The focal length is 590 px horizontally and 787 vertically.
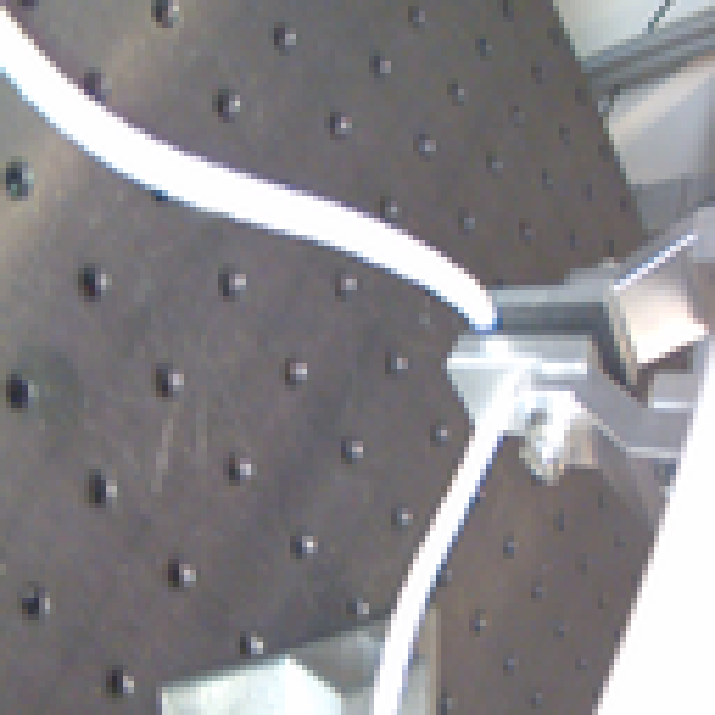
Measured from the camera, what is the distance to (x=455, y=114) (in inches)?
7.19

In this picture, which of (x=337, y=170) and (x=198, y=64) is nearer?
(x=198, y=64)

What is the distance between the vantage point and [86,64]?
11.4cm

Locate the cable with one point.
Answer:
(310, 209)

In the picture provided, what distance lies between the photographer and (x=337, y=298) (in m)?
0.153

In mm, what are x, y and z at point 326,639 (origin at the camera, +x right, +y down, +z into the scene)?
(-7, 56, 147)

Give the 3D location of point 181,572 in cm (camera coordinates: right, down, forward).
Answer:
(-3.8, 3.6, 12.4)

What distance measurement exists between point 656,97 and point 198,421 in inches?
24.99

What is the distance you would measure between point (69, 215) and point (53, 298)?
0.045ft

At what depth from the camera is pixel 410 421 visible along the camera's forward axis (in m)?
0.167

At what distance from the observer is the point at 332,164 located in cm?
15.3

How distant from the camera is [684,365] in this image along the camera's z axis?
296 mm

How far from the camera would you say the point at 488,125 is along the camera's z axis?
19.3 centimetres

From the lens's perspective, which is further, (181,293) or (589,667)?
(589,667)

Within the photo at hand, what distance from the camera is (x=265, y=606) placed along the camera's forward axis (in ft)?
0.450

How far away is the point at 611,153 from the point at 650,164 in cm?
53.2

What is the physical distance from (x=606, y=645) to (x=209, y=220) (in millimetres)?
218

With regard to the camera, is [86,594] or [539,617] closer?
[86,594]
